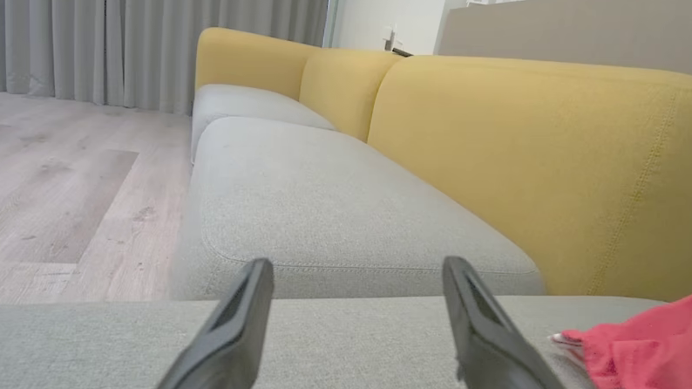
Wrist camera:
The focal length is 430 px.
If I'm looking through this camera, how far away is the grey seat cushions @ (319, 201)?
About 0.68 m.
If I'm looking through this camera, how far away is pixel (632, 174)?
About 0.65 m.
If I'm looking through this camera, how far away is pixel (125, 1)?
About 3.07 m.
